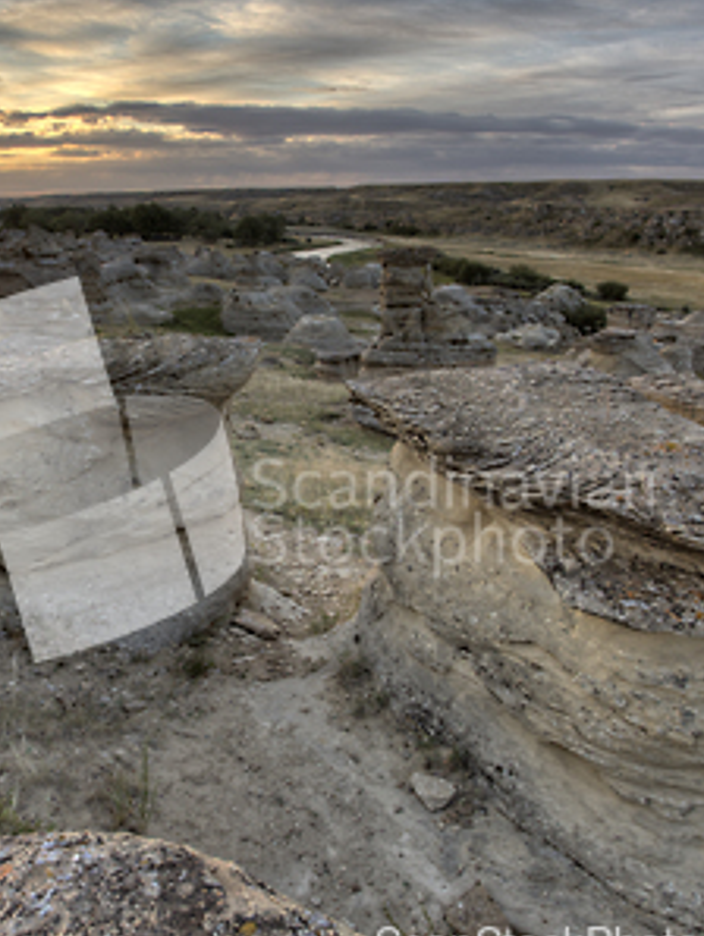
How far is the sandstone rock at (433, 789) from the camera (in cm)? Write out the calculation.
Endpoints: (411, 790), (458, 790)
Actual span ≈ 27.8 cm
Span in pixels = 458 - 411 = 47 px
Focal length ≈ 760 px
Distance from the camera = focal length · actual span / span in pixels = 760 · 27.8 / 47 = 449.5 cm
